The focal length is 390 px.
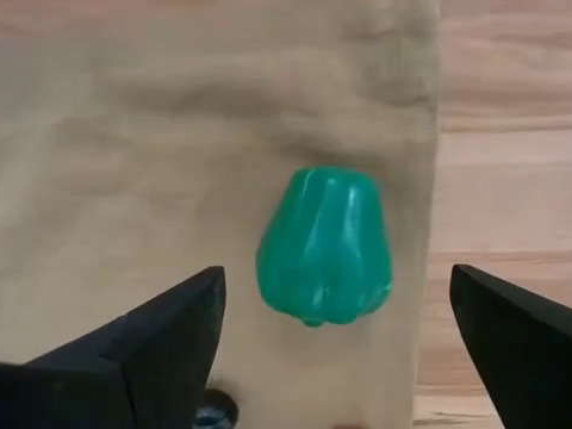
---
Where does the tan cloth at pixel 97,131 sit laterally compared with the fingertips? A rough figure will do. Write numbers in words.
left by ninety-four millimetres
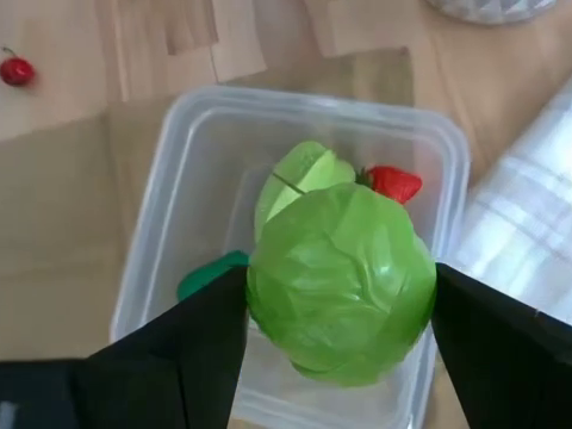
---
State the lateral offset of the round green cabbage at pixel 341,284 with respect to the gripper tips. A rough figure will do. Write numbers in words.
left by three millimetres
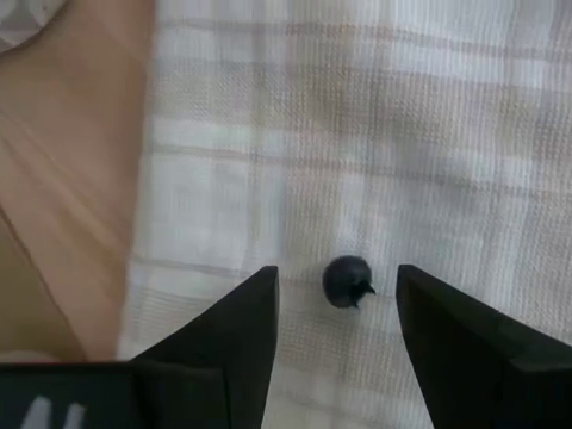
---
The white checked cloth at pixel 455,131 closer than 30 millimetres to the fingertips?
no
